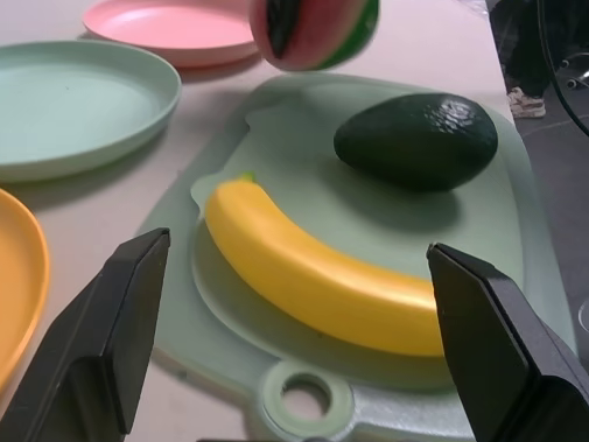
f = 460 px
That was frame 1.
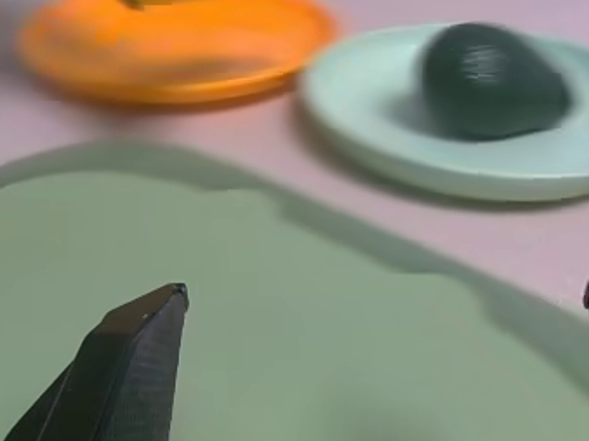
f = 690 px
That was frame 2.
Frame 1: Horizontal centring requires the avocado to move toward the left.
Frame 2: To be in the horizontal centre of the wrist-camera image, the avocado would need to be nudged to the left.
